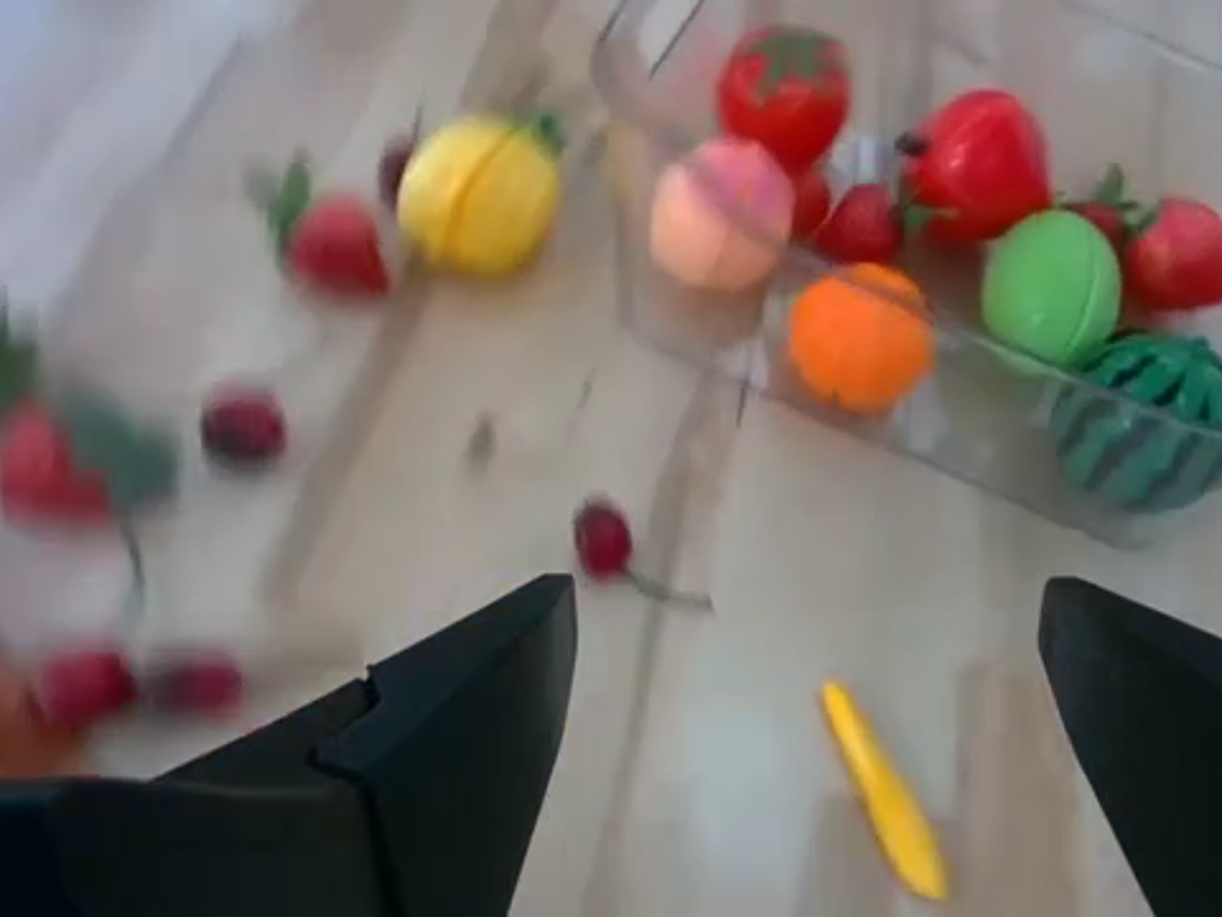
Prompt: Do you know how wide the yellow fruit at (479, 199) is?
a. 5.3 centimetres
b. 9.1 centimetres
Response: a. 5.3 centimetres

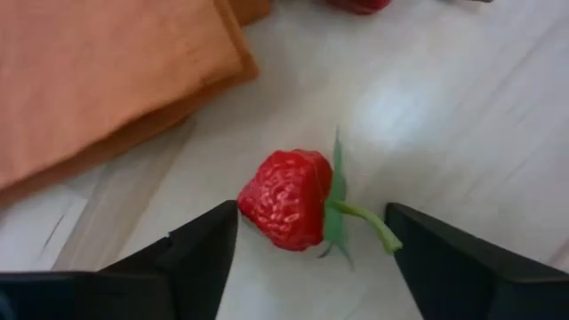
Prompt: Do you know how wide the red fruit at (281, 198) is?
a. 2.9 centimetres
b. 5.7 centimetres
Response: a. 2.9 centimetres

